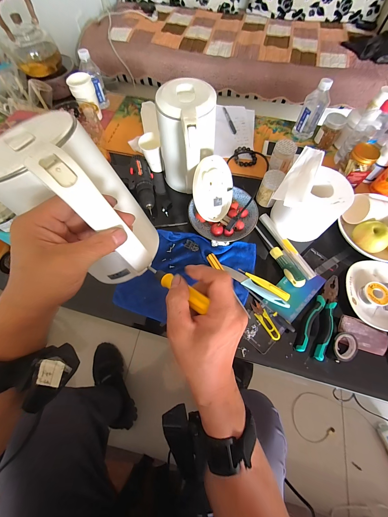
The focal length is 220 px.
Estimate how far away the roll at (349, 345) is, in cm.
45.0
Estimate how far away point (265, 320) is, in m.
0.477
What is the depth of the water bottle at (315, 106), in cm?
66.3
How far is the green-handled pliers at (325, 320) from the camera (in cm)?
48.2
